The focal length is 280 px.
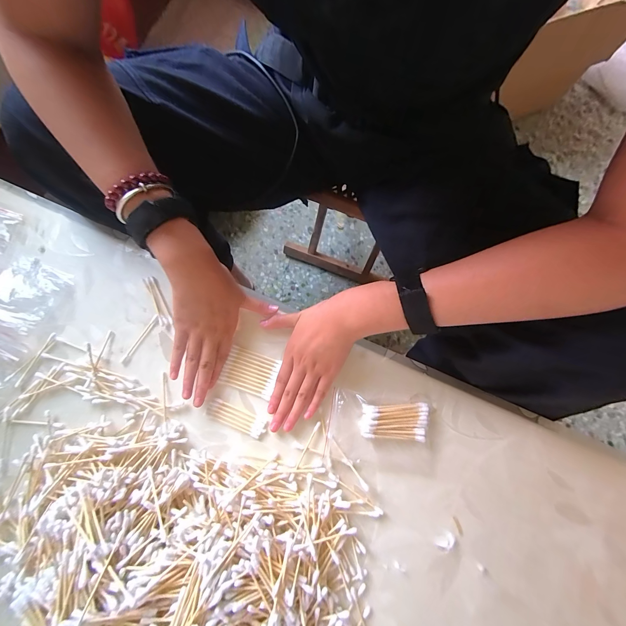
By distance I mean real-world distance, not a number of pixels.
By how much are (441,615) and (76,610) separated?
344 millimetres

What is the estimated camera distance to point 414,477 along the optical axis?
31.1 centimetres

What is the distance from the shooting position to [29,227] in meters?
0.358

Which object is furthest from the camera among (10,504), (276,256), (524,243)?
(276,256)

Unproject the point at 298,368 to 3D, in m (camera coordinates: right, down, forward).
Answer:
(-0.016, 0.062, 0.313)

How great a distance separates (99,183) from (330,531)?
408 millimetres

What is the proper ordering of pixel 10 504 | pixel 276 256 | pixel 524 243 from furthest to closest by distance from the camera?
pixel 276 256, pixel 10 504, pixel 524 243

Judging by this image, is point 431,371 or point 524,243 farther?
point 431,371

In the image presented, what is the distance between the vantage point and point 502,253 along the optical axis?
223mm

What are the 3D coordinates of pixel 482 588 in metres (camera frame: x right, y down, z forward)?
(0.179, 0.291, 0.294)

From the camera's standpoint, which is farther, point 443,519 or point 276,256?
point 276,256

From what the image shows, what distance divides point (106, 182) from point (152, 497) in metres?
0.303

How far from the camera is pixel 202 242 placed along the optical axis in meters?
0.278

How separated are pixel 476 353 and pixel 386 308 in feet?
0.321

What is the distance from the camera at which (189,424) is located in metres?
0.326

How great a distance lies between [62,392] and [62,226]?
0.695ft

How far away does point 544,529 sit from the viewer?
0.302 metres

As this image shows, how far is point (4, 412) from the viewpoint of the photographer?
317mm

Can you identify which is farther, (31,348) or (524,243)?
(31,348)

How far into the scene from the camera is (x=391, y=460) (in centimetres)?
31.4

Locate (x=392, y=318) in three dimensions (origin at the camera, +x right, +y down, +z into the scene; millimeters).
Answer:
(71, 5, 251)

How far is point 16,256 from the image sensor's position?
347 mm

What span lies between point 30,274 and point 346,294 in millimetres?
384
